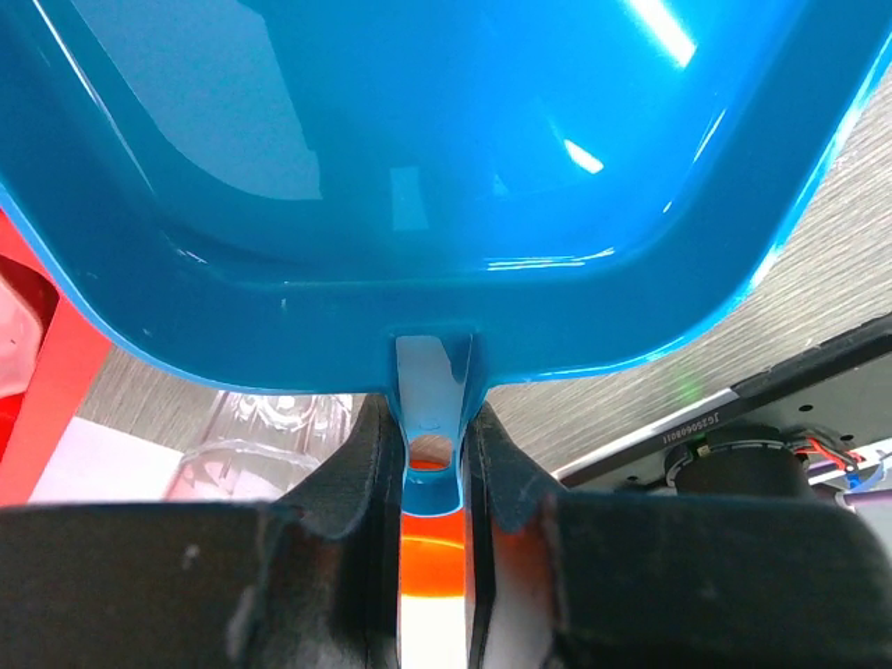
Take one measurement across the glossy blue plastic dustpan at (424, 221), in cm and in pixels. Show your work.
Real size ≈ 11.7 cm
Edge pixels: (14, 221), (795, 221)
Size in pixels = 795 − 14 = 781 px
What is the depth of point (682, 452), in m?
0.29
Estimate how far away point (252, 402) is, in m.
0.26
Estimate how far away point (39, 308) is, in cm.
21.3
